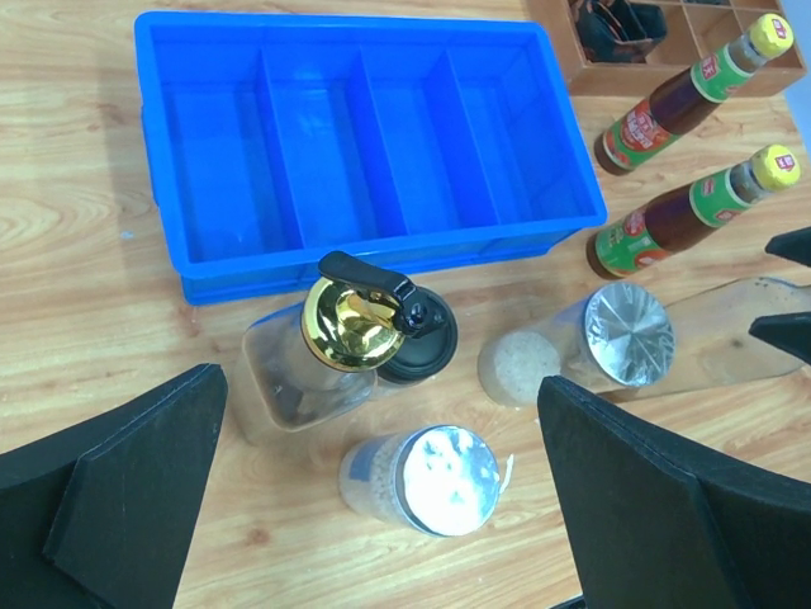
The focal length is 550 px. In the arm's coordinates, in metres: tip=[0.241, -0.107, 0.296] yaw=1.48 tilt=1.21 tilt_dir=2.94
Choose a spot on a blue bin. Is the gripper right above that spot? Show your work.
Blue bin: at (369, 136)
Where the gripper would land: (318, 417)
Offset right in the picture ≈ 0.057 m
Offset up in the picture ≈ 0.256 m
Picture right, in the arm's axes = (cos(yaw), sin(yaw)) = (cos(1.48), sin(1.48)) = (0.091, 0.996)
Picture up, in the arm's axes = (-sin(yaw), cos(yaw)) = (-0.996, 0.091)
Move = offset right × picture right + offset up × picture up = 0.057 × (0.091, 0.996) + 0.256 × (-0.996, 0.091) = (-0.250, 0.080) m
Target = tip + move = (0.241, -0.107) + (-0.250, 0.080) = (-0.009, -0.027) m
Distance to move = √((-0.250)² + 0.080²) = 0.262 m
Lined up (within 0.02 m)? 0.262 ≥ 0.02, so no
